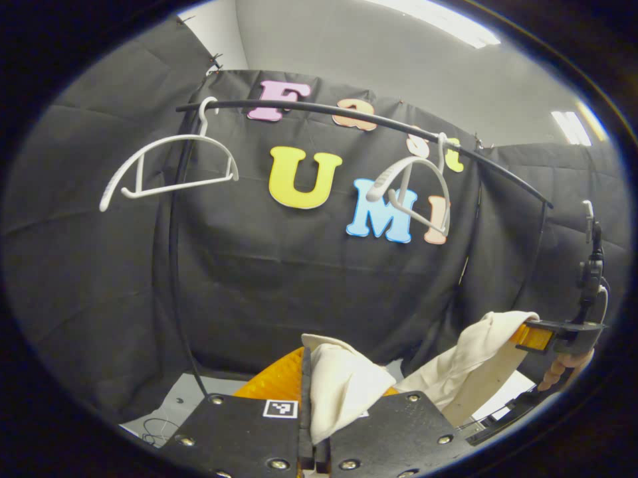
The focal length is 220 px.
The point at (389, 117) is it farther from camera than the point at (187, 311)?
Yes
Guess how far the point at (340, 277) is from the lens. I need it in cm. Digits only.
101.7
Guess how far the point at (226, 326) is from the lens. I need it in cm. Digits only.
92.1
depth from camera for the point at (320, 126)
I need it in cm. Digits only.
97.9
